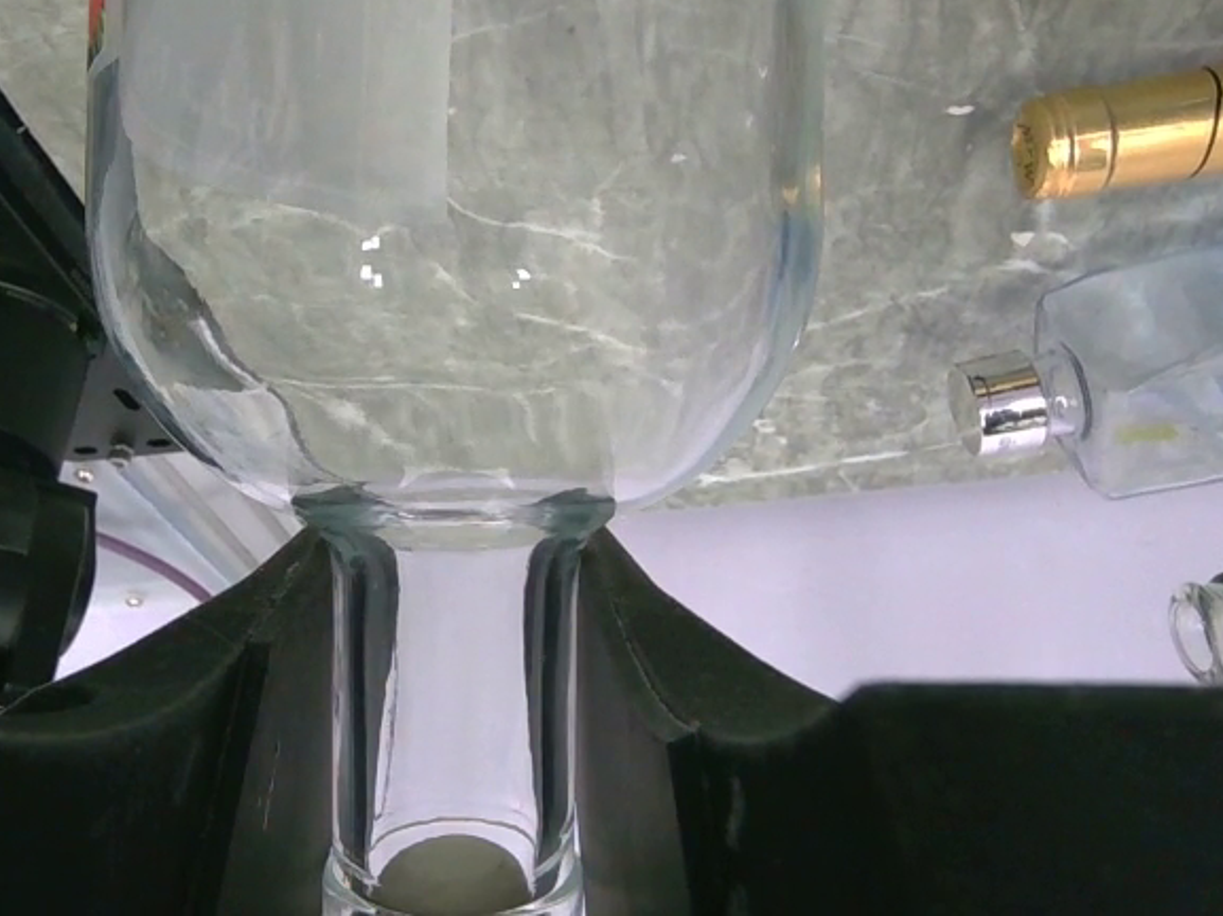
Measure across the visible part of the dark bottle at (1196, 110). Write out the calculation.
True size ≈ 2.6 cm
Edge pixels: (1192, 71), (1204, 174)
Size in the image = √((1204 − 1192)² + (174 − 71)²) = 104 px
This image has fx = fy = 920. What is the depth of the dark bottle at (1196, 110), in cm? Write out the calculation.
Distance = focal length × true size ÷ size in the image = 920 × 2.6 ÷ 104 = 23.0 cm
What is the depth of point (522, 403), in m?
0.106
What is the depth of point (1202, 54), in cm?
26.5
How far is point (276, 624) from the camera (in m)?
0.091
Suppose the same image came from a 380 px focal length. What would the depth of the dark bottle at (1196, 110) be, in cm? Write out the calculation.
Distance = focal length × true size ÷ size in the image = 380 × 2.6 ÷ 104 = 9.5 cm
